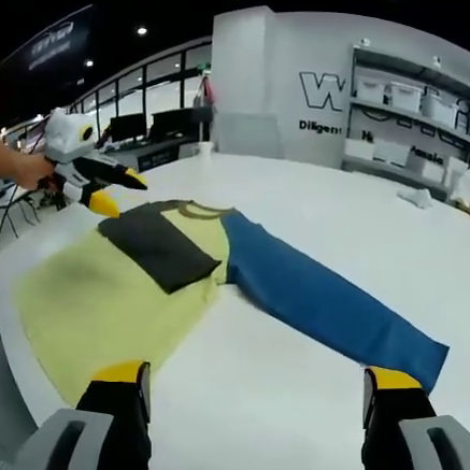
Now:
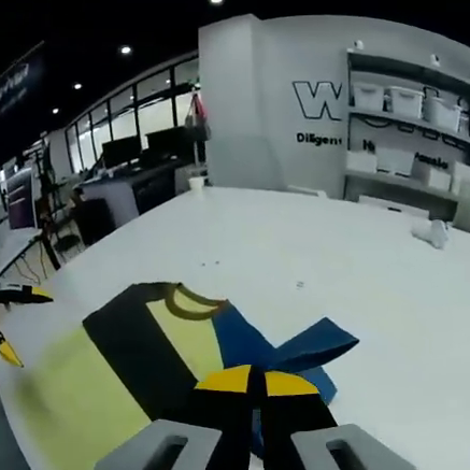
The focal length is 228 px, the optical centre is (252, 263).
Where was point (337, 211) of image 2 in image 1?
[330, 174]
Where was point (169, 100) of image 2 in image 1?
[177, 83]
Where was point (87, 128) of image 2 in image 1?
[93, 107]
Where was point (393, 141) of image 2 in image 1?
[391, 134]
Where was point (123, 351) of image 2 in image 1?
[136, 239]
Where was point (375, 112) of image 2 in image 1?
[376, 104]
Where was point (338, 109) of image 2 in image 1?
[340, 100]
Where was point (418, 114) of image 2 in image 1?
[416, 109]
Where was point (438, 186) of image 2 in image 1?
[431, 177]
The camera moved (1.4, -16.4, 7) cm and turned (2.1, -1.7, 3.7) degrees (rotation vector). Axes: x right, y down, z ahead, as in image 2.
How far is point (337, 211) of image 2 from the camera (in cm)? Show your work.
Match in image 1: (330, 174)
Lens distortion: too large to triangulate
Estimated depth ≈ 77.9 cm
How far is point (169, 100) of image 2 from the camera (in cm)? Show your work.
Match in image 1: (177, 83)
Lens distortion: too large to triangulate
Estimated depth ≈ 296.8 cm
